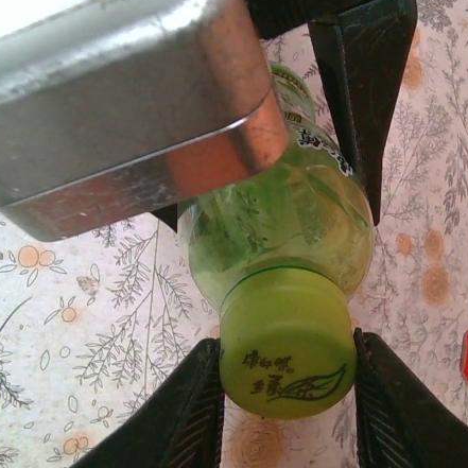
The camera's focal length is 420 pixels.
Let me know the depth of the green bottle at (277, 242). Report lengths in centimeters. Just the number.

10.7

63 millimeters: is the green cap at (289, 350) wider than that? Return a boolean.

false

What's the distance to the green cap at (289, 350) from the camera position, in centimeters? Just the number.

8.5

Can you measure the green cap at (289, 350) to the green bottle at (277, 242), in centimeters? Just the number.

3.0

